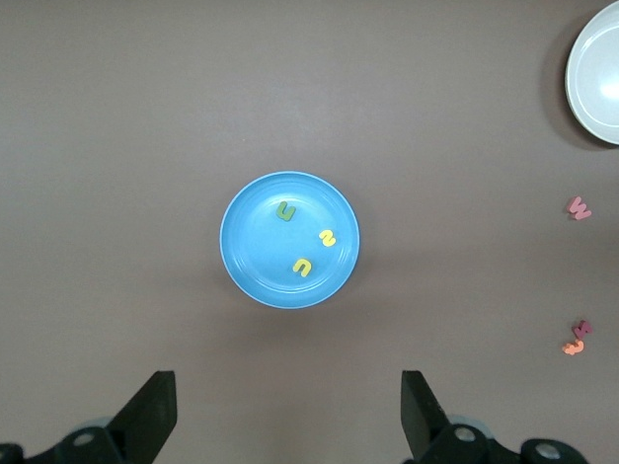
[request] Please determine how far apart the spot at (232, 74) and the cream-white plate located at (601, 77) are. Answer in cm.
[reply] 52.3
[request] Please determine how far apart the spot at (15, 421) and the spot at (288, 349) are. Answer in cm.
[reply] 43.9
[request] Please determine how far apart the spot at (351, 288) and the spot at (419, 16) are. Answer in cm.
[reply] 39.8
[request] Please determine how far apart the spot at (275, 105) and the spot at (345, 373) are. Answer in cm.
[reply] 41.7
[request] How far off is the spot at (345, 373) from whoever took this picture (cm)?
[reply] 59.5
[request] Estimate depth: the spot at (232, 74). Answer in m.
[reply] 0.532
